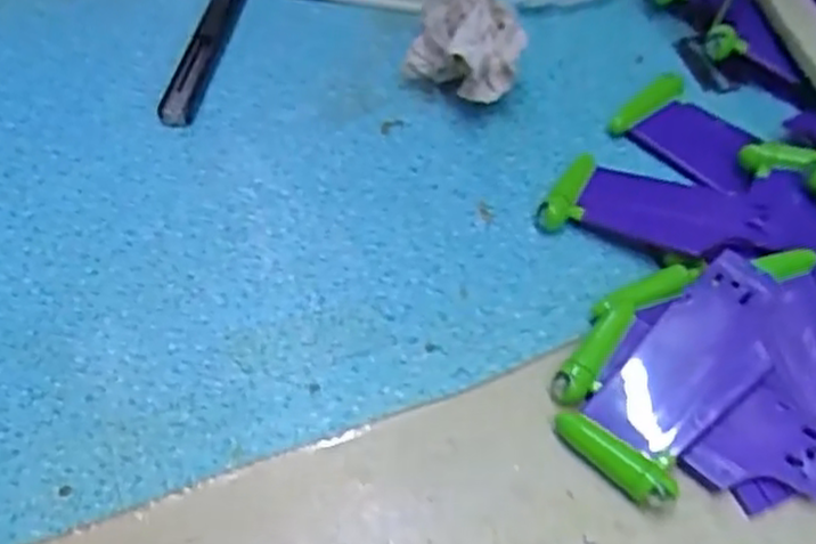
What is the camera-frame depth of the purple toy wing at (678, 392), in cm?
28.5
